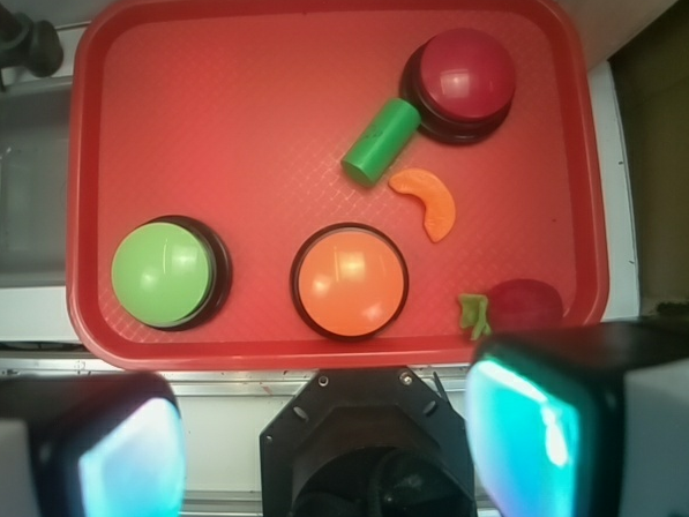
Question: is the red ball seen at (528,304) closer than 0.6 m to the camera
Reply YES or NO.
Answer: YES

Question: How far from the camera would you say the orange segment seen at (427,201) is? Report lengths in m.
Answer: I'd estimate 0.289 m.

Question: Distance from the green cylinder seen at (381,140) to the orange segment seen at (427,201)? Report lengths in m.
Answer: ~0.057 m

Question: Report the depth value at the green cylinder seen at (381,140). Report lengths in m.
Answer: Looks like 0.274 m.

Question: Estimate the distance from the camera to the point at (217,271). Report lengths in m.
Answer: About 0.272 m.

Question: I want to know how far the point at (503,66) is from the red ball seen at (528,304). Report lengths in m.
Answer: Best guess: 0.174 m.

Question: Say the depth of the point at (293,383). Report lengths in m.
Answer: It's 0.292 m away.

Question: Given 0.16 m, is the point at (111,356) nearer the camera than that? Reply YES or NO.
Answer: NO

